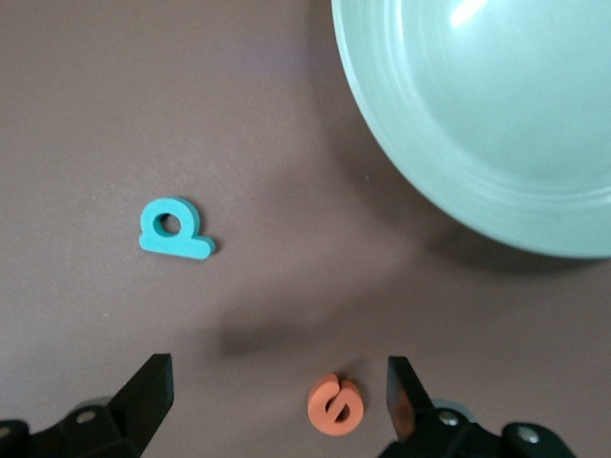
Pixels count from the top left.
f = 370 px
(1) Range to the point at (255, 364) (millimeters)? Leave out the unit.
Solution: 175
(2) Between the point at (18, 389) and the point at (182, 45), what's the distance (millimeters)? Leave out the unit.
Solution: 181
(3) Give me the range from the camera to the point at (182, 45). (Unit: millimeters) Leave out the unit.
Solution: 158
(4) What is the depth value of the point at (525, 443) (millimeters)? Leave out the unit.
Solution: 93
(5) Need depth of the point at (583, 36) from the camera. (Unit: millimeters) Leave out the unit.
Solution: 151
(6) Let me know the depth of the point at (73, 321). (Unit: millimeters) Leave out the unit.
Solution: 174
